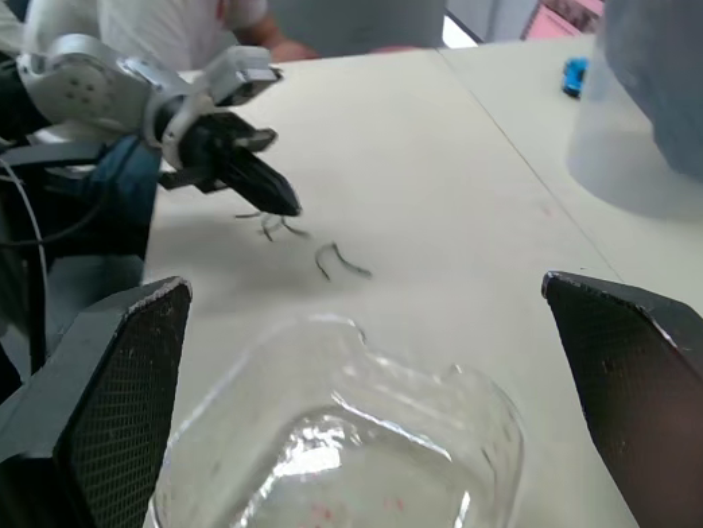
How much further from the lens than pixel <131, 509> is pixel <463, 81> (centimetres)?
Answer:
64.9
camera to pixel <687, 418> distance pls
Use centimetres.
Answer:
6.7
how much further is pixel <604, 182> than pixel <241, 124> from the cam
Use centimetres.
Answer:
10.4
how far pixel <480, 517> from pixel <687, 418>
Use centimetres.
Answer:
26.7
Say the depth of pixel <144, 350>. Use centimetres.
Answer:
7.6
Check: pixel <480, 517> nearer than 40 cm to camera? True or false?
Answer:
true
